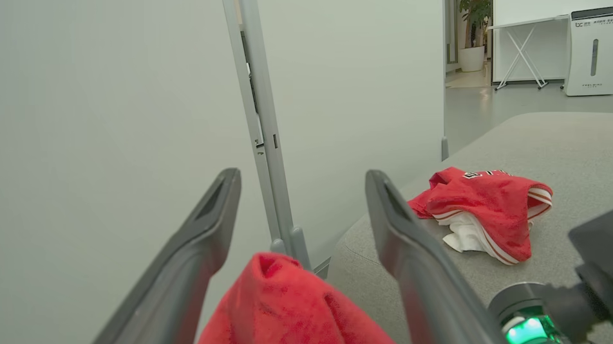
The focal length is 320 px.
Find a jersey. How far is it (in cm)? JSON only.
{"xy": [485, 208], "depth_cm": 43.8}
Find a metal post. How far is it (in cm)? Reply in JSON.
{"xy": [260, 107], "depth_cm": 73.2}
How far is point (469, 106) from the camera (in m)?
3.270
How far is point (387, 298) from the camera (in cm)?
48.3
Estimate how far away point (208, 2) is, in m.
0.609
